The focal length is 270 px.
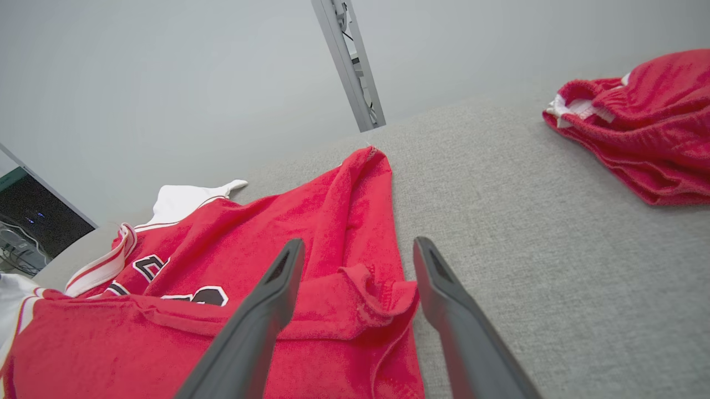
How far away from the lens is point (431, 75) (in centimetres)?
59.2

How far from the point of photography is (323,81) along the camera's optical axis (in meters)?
0.609

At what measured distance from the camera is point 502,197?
185 mm

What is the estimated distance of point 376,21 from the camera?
53.5cm

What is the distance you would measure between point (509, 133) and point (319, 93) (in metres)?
0.491

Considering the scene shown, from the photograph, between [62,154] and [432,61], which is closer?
[432,61]

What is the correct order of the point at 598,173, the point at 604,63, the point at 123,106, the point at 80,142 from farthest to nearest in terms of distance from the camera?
1. the point at 80,142
2. the point at 123,106
3. the point at 604,63
4. the point at 598,173

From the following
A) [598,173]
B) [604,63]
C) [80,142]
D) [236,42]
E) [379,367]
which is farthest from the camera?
[80,142]

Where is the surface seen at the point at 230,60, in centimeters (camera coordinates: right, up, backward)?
(-26.8, 35.0, -58.8)

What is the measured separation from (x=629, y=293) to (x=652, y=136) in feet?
0.267

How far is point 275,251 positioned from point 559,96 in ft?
0.815

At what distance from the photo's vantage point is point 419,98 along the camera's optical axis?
0.629 meters

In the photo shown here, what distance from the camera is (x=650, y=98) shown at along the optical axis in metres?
0.169

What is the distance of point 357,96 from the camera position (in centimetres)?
63.1

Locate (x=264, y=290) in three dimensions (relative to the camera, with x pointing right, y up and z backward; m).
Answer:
(-0.026, -0.020, -0.080)

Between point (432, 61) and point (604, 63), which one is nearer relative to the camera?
point (604, 63)

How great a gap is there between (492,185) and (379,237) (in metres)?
0.091

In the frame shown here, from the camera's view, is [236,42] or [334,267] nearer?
[334,267]

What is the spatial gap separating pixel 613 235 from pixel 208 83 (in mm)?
744

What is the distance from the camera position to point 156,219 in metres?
0.354

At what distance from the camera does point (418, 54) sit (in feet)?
1.865

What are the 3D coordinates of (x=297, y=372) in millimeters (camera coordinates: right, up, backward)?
(-27, -72, -129)

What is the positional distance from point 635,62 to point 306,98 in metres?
0.559
